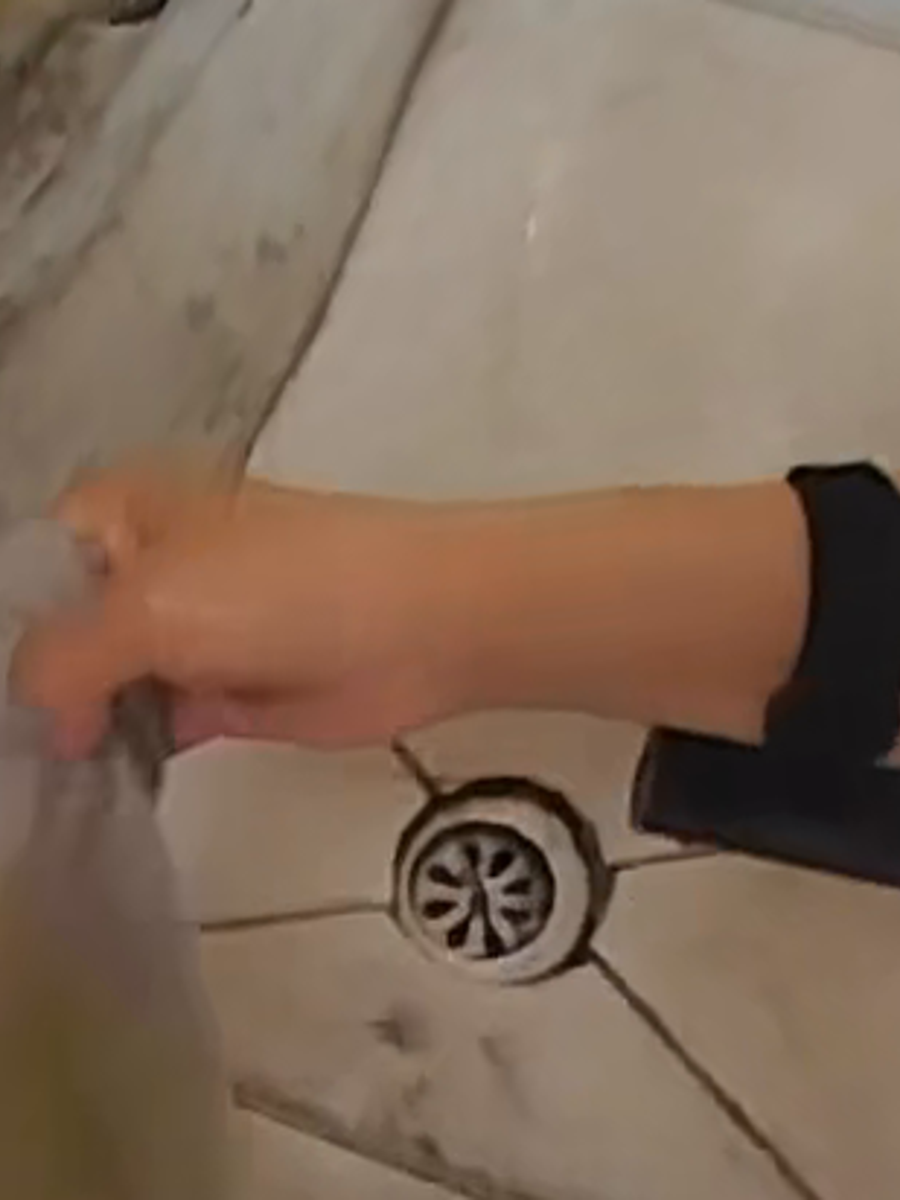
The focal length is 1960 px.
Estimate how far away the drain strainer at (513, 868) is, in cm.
76.1
